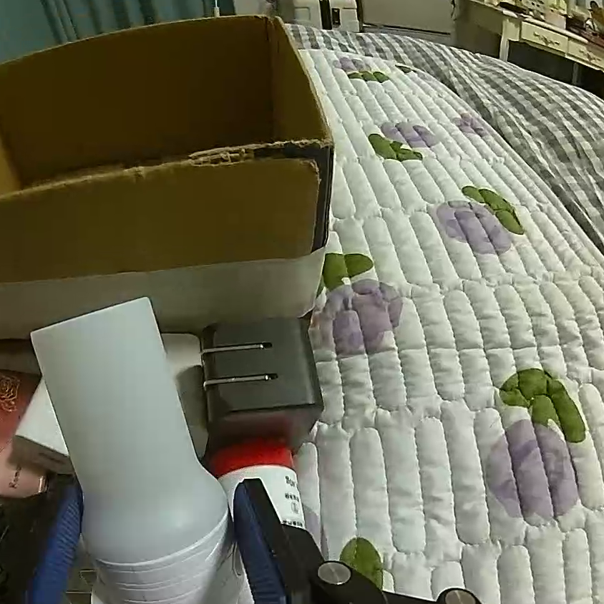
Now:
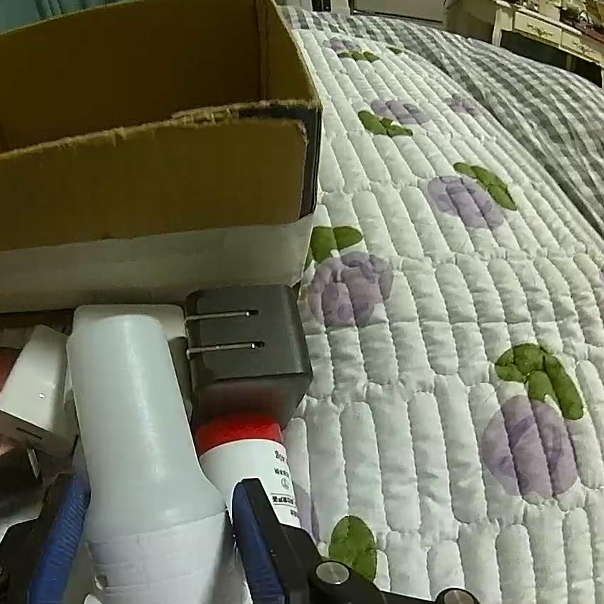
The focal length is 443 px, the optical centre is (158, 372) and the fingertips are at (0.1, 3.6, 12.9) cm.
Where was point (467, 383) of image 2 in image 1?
[473, 409]
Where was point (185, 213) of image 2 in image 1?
[202, 248]
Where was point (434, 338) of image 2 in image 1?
[441, 364]
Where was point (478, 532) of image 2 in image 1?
[481, 552]
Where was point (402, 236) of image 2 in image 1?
[412, 263]
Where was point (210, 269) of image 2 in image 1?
[225, 302]
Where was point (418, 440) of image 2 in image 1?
[424, 465]
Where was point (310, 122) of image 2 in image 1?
[323, 160]
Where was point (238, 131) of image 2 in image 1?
[253, 170]
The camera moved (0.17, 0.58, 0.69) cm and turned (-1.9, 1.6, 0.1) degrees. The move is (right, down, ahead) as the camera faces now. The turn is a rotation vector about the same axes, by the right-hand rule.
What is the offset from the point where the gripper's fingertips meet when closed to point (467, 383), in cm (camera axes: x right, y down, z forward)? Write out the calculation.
In image 1: (473, 409)
Lens distortion: too large to triangulate
Depth by eye ≈ 15.4 cm
Right of the camera ≈ 13.1 cm
Down from the camera ≈ 0.5 cm
From the fingertips = (right, down, depth) − fingertips = (13.1, 0.5, 15.4) − (0.1, 3.6, 12.9) = (13.0, -3.1, 2.5) cm
If I closed now, would that point be between the fingertips? no
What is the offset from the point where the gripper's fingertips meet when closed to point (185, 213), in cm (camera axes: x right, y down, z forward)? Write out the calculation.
In image 1: (202, 248)
Lens distortion: too large to triangulate
Depth by eye ≈ 15.5 cm
Right of the camera ≈ 1.0 cm
Down from the camera ≈ -5.8 cm
From the fingertips = (right, down, depth) − fingertips = (1.0, -5.8, 15.5) − (0.1, 3.6, 12.9) = (0.9, -9.4, 2.6) cm
If I closed now, would that point be between the fingertips? no
